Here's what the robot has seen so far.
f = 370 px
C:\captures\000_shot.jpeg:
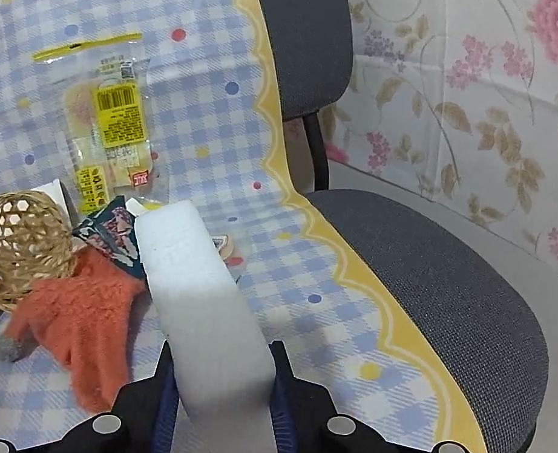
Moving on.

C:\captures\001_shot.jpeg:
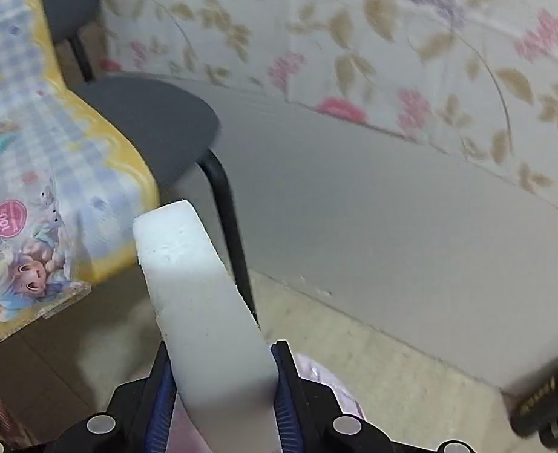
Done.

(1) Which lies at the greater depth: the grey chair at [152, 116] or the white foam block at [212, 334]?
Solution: the grey chair
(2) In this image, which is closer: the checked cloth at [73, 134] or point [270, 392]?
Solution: point [270, 392]
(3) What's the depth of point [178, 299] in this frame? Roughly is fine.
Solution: 12 cm
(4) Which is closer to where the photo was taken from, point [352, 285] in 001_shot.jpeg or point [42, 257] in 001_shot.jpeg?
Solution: point [42, 257] in 001_shot.jpeg
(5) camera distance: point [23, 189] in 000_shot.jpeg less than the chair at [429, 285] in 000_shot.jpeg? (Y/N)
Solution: N
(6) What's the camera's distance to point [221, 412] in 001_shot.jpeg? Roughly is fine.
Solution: 10 cm
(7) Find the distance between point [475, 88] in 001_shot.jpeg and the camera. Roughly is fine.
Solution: 39 cm
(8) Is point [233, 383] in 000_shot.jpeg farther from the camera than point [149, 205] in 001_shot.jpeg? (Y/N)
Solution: N
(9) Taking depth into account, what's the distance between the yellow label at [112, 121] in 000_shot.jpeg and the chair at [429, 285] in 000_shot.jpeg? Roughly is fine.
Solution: 34 cm
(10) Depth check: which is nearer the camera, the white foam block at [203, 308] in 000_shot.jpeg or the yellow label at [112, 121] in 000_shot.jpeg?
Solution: the white foam block
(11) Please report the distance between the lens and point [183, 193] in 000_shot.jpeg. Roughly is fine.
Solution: 42 cm
